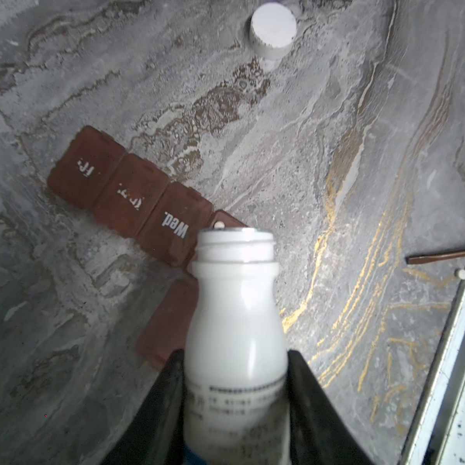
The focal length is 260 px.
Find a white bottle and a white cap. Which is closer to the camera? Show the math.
White bottle: pixel (236, 405), depth ≈ 7.0 cm
White cap: pixel (272, 20), depth ≈ 17.6 cm
Compare the depths: 7.0 < 17.6
Answer: white bottle
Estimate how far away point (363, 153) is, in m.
0.18
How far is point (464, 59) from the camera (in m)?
0.20
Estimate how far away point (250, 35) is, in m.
0.18
